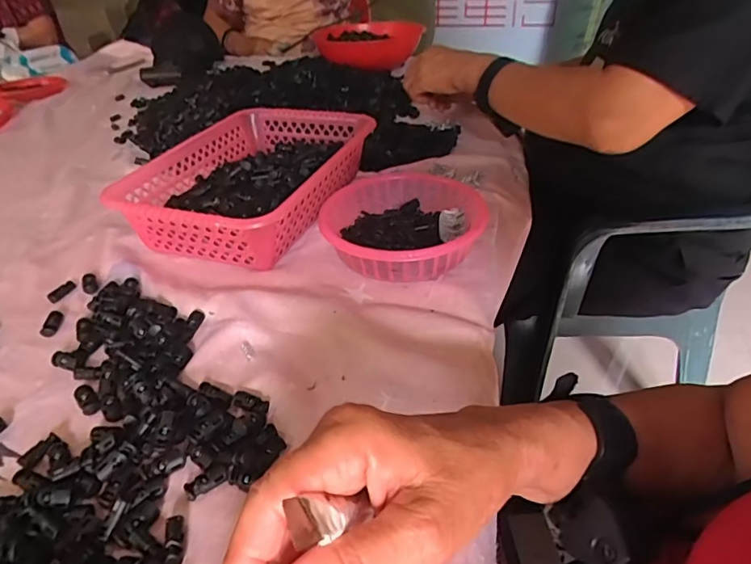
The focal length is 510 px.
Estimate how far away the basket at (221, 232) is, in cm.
64.5
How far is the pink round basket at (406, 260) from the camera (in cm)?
56.0
